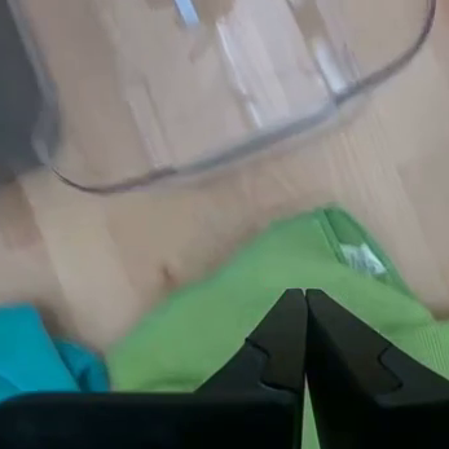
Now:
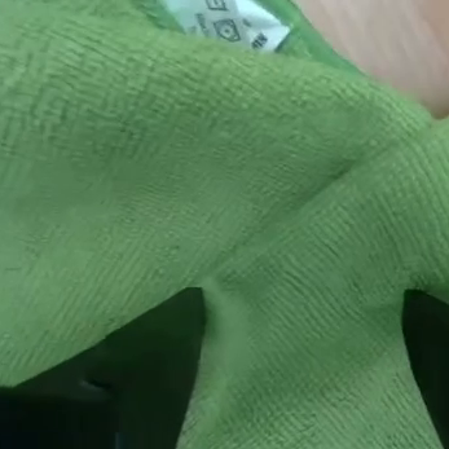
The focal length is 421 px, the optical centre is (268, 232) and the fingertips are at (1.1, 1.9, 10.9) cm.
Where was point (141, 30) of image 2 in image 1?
[334, 263]
